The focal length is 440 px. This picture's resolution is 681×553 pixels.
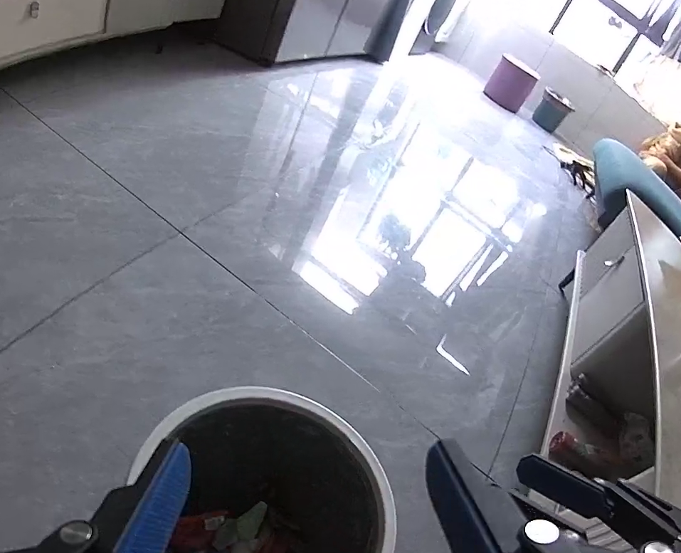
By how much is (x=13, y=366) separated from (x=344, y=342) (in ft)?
2.027

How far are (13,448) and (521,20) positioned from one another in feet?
13.153

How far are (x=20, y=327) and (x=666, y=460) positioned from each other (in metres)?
0.964

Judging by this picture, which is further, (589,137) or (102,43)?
(589,137)

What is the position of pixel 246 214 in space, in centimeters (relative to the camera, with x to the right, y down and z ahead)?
(-21.7, -14.7, 100.3)

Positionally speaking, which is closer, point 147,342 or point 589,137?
point 147,342

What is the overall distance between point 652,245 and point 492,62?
9.882 ft

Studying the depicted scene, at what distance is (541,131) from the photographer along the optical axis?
3.016 meters

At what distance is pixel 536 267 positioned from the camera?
1426mm

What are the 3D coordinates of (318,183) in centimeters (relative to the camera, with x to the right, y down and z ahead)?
(-5.9, -26.2, 121.1)

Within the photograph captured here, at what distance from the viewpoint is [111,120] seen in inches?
42.21

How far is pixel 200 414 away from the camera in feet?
1.230

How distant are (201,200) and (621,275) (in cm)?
101.0

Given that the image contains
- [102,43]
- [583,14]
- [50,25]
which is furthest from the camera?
[583,14]

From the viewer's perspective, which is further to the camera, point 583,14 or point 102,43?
point 583,14

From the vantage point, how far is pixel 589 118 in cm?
308.7

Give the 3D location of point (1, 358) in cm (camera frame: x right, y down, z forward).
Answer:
(-54.9, 11.7, 54.7)

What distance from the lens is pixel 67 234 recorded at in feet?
2.507

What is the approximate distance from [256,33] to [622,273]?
1.585m

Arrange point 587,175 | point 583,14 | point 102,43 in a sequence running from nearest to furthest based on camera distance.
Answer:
point 102,43 < point 587,175 < point 583,14

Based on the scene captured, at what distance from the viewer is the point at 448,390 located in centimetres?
88.5

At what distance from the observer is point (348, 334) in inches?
34.56

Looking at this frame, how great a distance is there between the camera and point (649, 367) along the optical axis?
707mm
